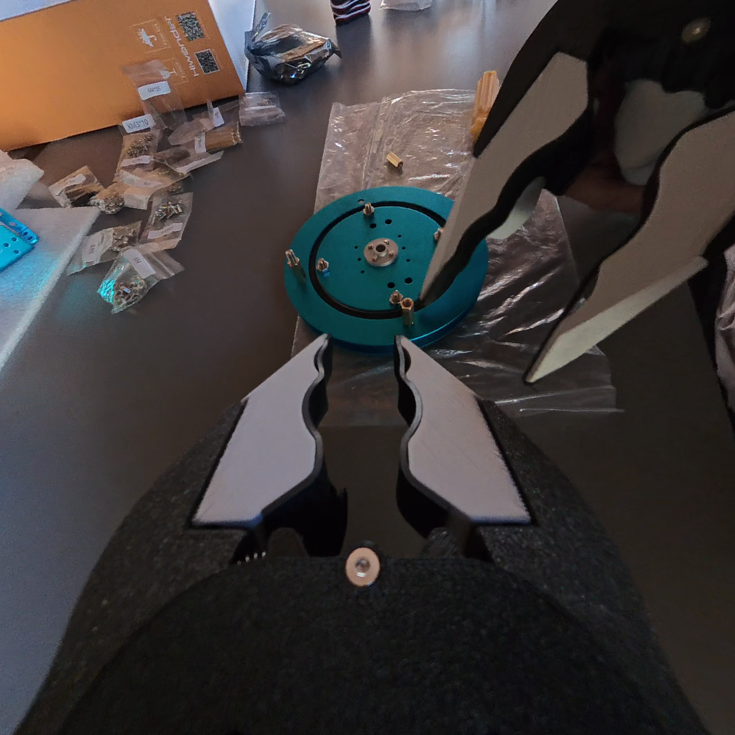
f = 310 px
**Say the depth of the orange box located at (79, 67). A rough figure will do.**
The camera is 29 cm from the orange box located at (79, 67).

**How far off is the silver hub located at (380, 250) from whoever took this picture? A rough figure will do.**
About 18 cm from the camera.

**Which would the camera see as farther away: the dark tabletop located at (159, 397) or the spot at (249, 97)?**
The spot at (249, 97).

**Let me know the depth of the spot at (100, 445). A rough figure will do.**
Depth: 18 cm.

**Range to the spot at (293, 136)? A rough figure will do.**
29 cm from the camera.

**How far from the camera would you say the spot at (721, 343) is? A rough figure will do.**
16 cm.

**Which is more close to camera, the spot at (318, 484) or the spot at (189, 18)?**
That would be the spot at (318, 484).

**What's the depth of the spot at (124, 627) in this frame? A rough figure will do.**
The camera is 5 cm from the spot at (124, 627).

